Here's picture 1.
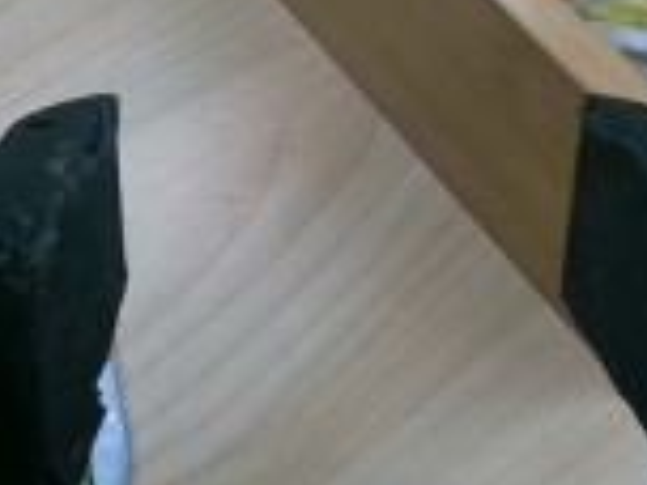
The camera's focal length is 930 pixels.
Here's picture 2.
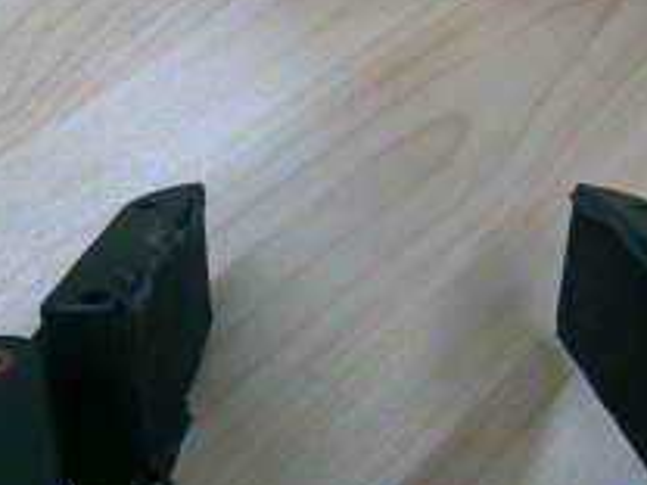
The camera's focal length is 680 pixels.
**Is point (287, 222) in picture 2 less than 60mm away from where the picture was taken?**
nope

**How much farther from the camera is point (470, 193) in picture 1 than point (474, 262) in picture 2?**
133mm

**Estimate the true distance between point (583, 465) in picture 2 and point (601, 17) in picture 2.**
around 89mm

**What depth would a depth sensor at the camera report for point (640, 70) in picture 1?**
around 193mm

